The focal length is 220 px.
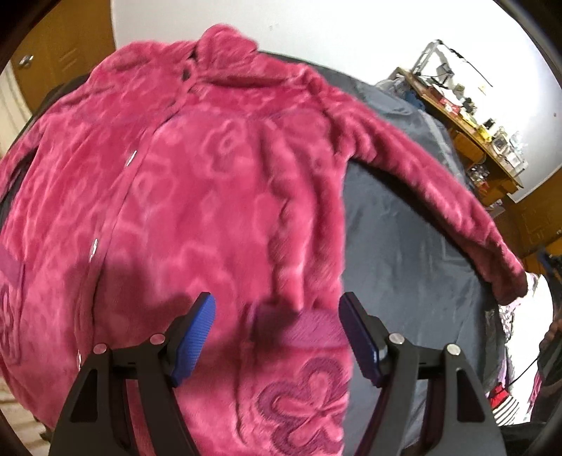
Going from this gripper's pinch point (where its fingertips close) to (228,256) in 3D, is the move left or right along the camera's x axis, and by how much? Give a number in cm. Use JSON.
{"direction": "left", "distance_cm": 4.0}

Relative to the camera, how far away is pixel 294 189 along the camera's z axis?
7.47 inches

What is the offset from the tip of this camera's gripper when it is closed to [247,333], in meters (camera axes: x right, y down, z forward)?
(-0.023, 0.034, 0.014)

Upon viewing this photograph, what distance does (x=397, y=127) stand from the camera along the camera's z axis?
329mm

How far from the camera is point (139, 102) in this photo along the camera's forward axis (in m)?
0.205

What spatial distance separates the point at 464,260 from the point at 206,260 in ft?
1.143

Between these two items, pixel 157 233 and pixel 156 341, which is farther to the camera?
pixel 157 233

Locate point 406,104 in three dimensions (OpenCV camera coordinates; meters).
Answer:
(0.313, -0.328, 0.389)

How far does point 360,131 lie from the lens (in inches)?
9.18

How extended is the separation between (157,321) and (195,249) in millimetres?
64

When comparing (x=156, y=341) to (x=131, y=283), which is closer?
(x=156, y=341)

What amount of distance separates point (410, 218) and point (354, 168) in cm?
9.8

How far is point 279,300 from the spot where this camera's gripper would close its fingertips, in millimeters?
29

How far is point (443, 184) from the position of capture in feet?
0.764

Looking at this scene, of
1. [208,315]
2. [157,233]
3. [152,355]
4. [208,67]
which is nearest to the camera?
[152,355]

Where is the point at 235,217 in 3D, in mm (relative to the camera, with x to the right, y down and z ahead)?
(-37, -17, 177)

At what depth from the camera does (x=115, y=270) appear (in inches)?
5.39

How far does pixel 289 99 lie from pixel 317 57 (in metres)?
1.366

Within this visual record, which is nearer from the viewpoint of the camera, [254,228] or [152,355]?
[152,355]

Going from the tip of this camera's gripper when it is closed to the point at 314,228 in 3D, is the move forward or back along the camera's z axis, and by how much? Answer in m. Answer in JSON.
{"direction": "forward", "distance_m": 0.053}

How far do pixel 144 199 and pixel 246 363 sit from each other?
0.523ft

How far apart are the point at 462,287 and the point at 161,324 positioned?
1.176 feet

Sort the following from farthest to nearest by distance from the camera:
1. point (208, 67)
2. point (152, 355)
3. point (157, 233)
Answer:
point (208, 67)
point (157, 233)
point (152, 355)

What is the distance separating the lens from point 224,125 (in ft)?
0.718

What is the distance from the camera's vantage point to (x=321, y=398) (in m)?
0.128

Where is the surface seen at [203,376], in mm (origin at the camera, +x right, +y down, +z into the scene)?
(-54, 98, 124)

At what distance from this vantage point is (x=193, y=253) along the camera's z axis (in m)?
0.160
